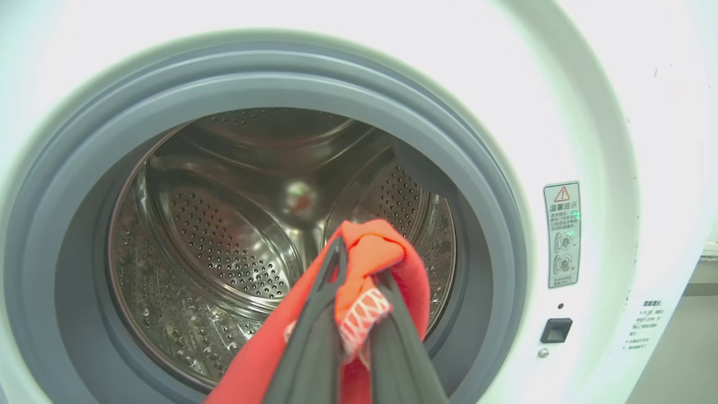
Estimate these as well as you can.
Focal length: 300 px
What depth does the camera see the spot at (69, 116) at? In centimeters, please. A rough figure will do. Approximately 15 centimeters.
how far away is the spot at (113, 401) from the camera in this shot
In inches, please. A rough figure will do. It's roughly 8 inches from the lens.
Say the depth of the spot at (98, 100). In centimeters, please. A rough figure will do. Roughly 15 centimeters.
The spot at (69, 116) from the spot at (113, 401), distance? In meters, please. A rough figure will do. Looks like 0.22 meters.
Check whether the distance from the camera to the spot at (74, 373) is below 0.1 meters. no
